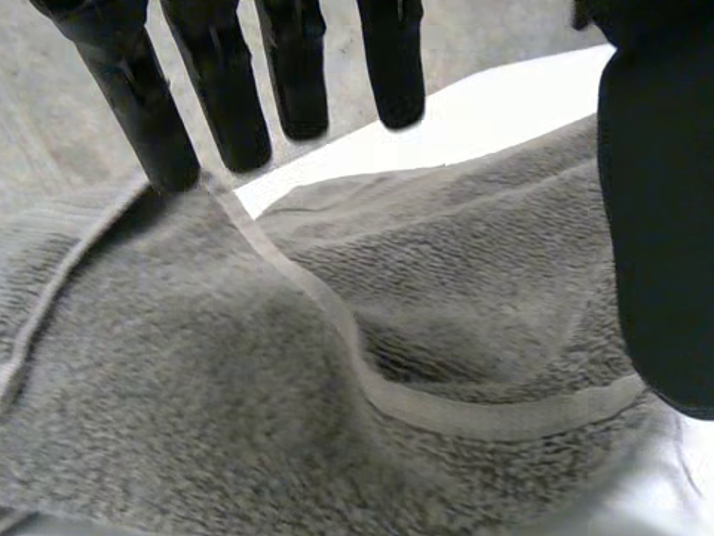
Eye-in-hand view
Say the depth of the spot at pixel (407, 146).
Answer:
0.606 metres
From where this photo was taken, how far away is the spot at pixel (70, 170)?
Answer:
0.664 metres
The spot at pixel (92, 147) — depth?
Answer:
0.673 metres
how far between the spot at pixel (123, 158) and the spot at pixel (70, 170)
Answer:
0.057 metres
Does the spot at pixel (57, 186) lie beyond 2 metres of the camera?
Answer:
no
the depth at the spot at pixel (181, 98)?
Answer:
0.717 metres
